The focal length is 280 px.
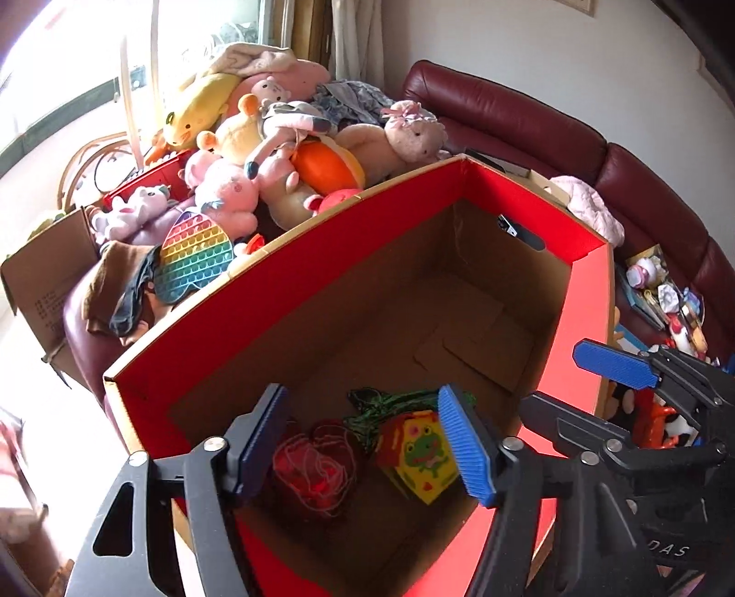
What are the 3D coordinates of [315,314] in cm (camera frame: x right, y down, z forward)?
(-5.3, 0.1, 29.8)

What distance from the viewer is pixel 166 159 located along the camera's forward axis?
0.604 metres

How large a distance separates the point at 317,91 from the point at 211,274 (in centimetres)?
78.7

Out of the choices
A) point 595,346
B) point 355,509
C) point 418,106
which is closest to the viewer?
point 595,346

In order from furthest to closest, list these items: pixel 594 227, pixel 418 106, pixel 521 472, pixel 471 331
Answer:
1. pixel 594 227
2. pixel 418 106
3. pixel 471 331
4. pixel 521 472

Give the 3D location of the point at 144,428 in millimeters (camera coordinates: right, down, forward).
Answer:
(-129, 67, 117)

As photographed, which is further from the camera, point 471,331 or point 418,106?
point 418,106

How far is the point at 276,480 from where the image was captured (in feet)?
0.769

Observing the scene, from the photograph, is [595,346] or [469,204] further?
[469,204]

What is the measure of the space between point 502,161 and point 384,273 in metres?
0.742

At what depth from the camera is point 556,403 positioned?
3.49 inches

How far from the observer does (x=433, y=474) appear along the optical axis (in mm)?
266

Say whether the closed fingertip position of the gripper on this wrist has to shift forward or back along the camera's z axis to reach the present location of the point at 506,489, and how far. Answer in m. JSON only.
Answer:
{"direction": "back", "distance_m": 0.073}

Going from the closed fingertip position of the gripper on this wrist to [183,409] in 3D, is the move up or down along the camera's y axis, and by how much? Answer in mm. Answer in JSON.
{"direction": "down", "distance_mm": 45}

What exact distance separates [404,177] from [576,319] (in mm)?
238

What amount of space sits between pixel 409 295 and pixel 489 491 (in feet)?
1.422

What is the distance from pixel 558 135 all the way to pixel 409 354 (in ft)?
3.459

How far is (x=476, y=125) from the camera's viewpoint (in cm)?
90.0

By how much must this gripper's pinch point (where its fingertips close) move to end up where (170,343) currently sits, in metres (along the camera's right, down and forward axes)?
(-0.129, -0.015, 0.024)

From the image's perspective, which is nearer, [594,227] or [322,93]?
[594,227]

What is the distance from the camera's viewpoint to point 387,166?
634 millimetres

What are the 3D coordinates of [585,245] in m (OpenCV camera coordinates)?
(0.306, -0.094, 0.301)

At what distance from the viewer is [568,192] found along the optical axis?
0.693m

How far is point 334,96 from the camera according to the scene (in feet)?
2.524

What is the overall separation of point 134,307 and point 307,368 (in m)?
0.359

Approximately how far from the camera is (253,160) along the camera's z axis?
446mm

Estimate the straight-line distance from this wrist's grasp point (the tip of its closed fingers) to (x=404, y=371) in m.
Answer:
0.279
